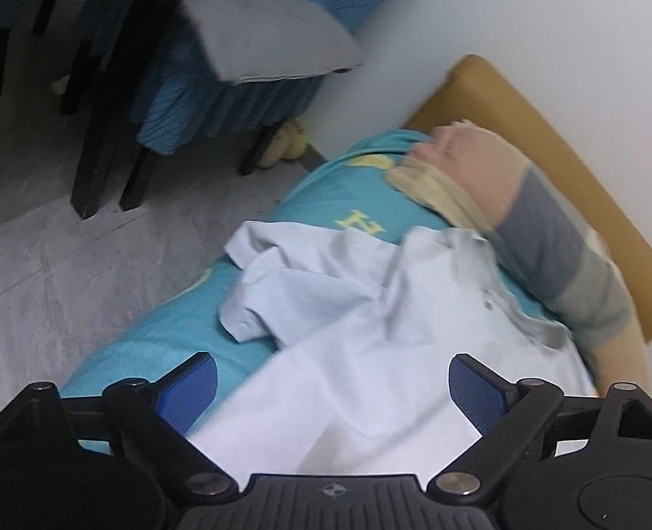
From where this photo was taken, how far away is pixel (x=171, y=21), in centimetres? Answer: Its depth is about 49.4 centimetres.
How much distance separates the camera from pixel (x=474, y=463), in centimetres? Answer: Close to 6.6 centimetres.
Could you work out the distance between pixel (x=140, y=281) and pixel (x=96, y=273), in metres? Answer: About 0.084 metres.
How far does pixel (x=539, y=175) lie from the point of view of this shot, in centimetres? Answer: About 64.8 centimetres from the camera.
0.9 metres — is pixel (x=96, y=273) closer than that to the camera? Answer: Yep.
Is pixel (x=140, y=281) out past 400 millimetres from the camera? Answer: Yep.
